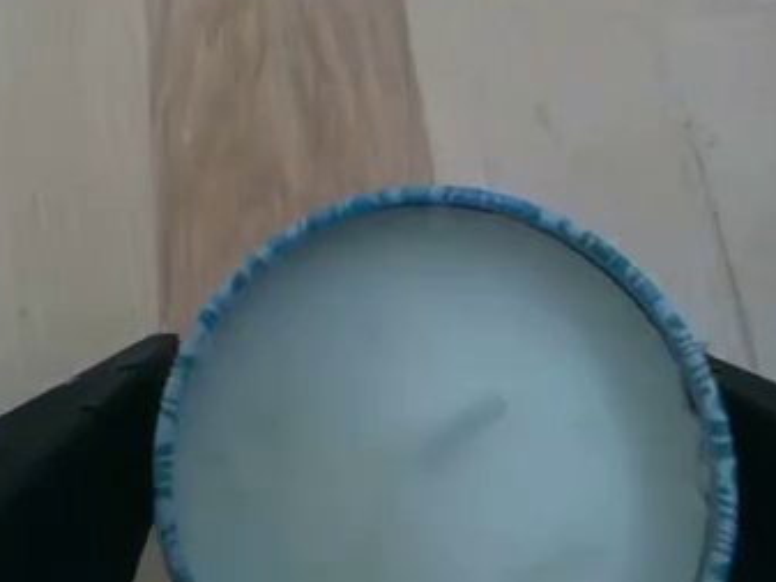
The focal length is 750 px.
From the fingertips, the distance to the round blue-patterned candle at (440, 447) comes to 3.2 cm.
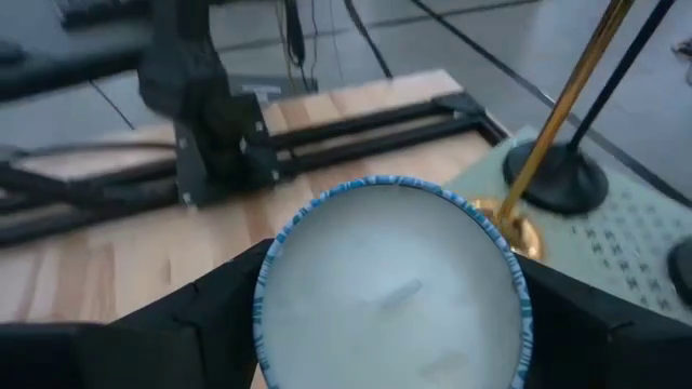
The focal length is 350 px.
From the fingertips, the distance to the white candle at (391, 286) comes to 2.6 cm.
